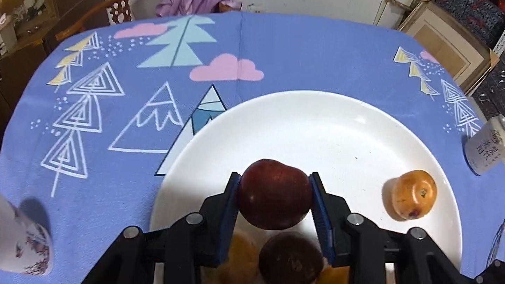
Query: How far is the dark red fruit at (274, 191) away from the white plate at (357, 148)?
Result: 13.3 cm.
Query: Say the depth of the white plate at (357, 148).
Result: 20.1 cm.
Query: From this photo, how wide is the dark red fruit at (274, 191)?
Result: 3.7 cm.
